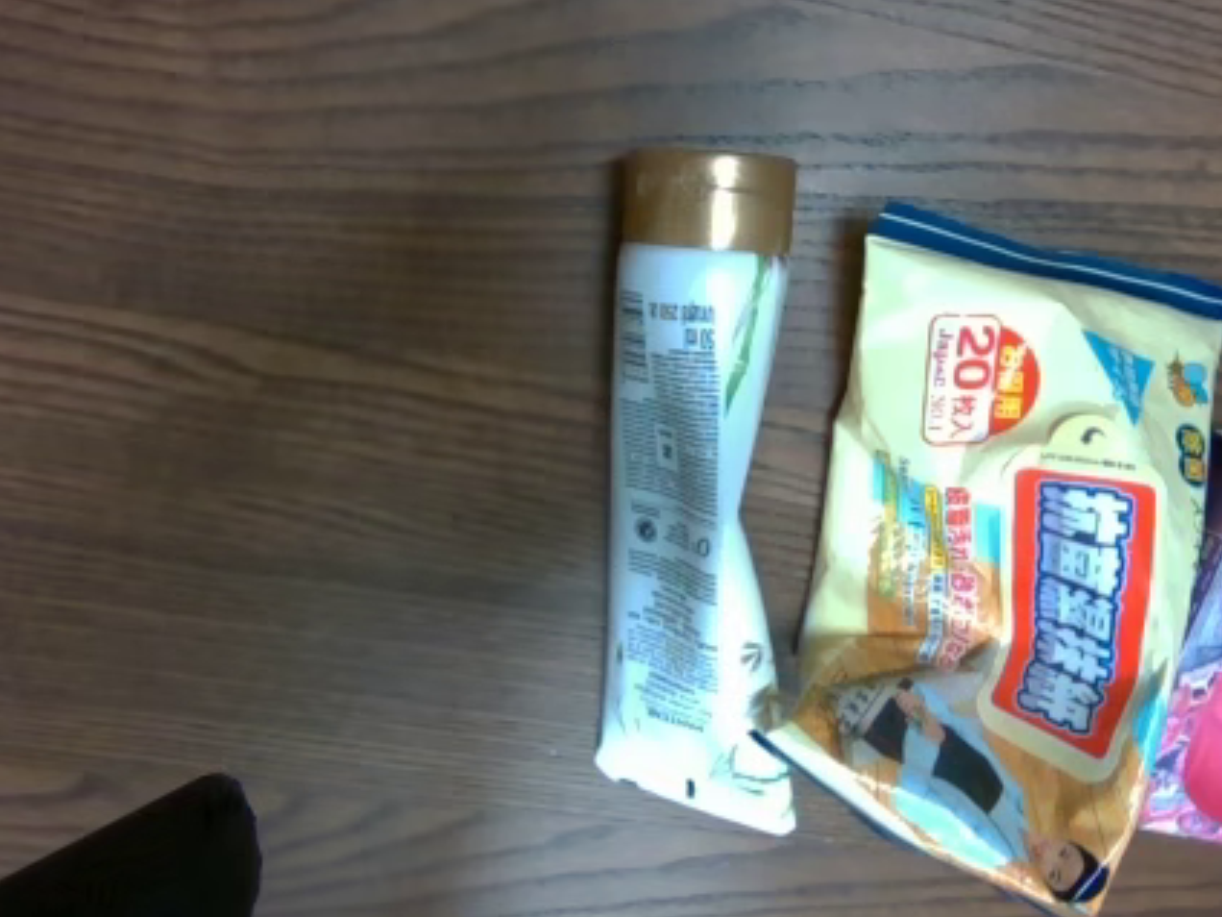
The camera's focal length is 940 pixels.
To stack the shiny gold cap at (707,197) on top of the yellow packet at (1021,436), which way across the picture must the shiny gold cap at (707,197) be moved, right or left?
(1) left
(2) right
(2) right
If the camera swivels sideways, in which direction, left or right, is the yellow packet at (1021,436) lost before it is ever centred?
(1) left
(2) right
(1) left
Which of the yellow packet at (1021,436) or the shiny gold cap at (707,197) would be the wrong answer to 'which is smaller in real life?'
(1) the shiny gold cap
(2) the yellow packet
(2) the yellow packet
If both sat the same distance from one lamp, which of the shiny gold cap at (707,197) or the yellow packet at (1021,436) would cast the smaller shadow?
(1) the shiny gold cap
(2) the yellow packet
(1) the shiny gold cap
